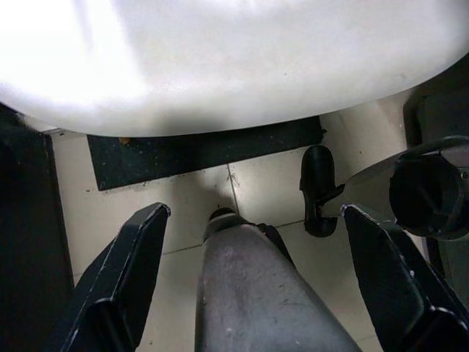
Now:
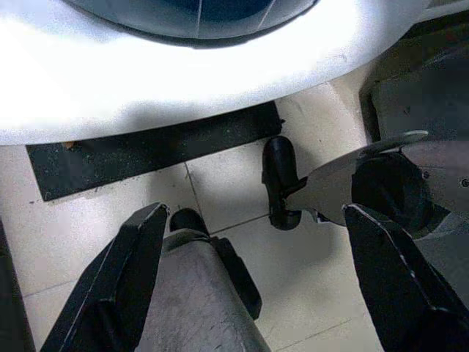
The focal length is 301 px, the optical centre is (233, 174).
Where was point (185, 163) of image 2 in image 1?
[228, 165]
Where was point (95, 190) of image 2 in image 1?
[143, 184]
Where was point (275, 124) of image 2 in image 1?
[317, 133]
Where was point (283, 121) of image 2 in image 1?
[325, 131]
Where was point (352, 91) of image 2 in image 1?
[396, 105]
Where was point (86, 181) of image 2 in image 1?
[136, 175]
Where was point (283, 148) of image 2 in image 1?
[323, 157]
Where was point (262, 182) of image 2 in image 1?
[300, 188]
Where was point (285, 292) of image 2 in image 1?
hidden
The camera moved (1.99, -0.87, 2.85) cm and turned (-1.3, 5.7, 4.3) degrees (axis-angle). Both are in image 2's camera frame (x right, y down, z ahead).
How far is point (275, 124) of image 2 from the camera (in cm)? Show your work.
Same point in image 1: (317, 133)
Lens distortion: small
Without the rotation = (317, 133) rotated by (1.3, -5.7, -4.3) degrees = (282, 122)
Disparity in x = 282 - 275 = 7 px, too small to triangulate
Estimated depth: about 63.8 cm
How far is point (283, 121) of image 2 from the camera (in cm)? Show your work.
Same point in image 1: (325, 131)
Lens distortion: small
Without the rotation = (325, 131) rotated by (1.3, -5.7, -4.3) degrees = (290, 120)
Disparity in x = 290 - 283 = 7 px, too small to triangulate
Estimated depth: about 64.6 cm
